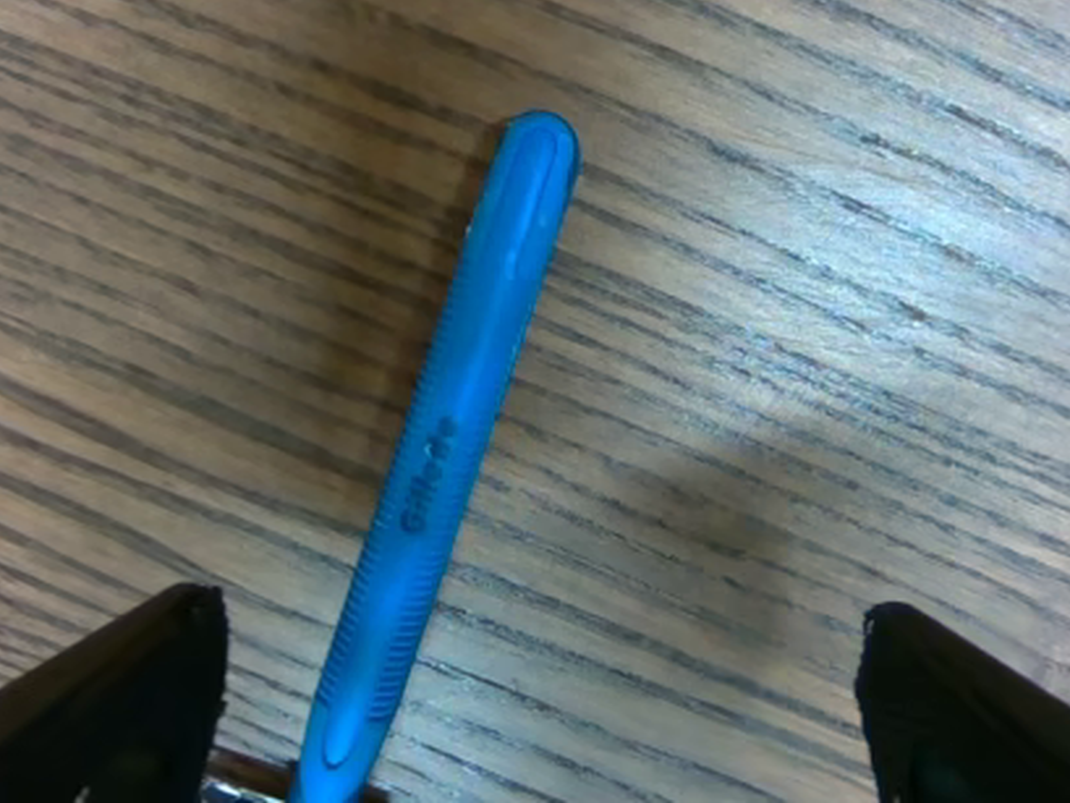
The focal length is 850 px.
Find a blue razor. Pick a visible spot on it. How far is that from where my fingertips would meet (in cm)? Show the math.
Where the fingertips would meet: pixel (530, 635), depth ≈ 9.5 cm
Blue razor: pixel (521, 202), depth ≈ 10.1 cm
Forward = object depth − fingertip depth = 10.1 − 9.5 = 0.6 cm
Right of the fingertips ≈ -0.1 cm
Down from the fingertips ≈ -4.9 cm
Distance = √(forward² + right² + down²) = √(0.6² + (-0.1)² + (-4.9)²) = 4.9 cm
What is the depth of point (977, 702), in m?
0.07
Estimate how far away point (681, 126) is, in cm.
11.0
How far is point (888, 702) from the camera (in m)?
0.09
